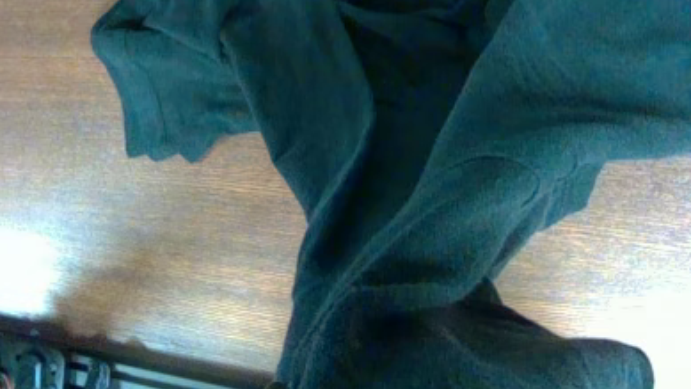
camera depth of pixel [203, 277] - 47 cm
closest between pixel [686, 185] and pixel [39, 169] - pixel [686, 185]
true distance pixel [192, 221] to pixel [649, 141] - 33 cm
